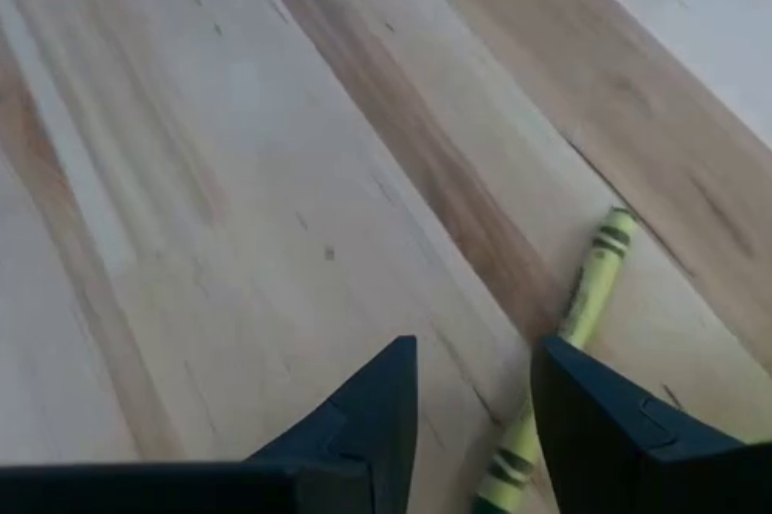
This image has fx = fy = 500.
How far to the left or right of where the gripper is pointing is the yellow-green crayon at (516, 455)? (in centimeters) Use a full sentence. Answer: The lateral offset of the yellow-green crayon at (516, 455) from the gripper fingertips is 1.1 centimeters to the right.
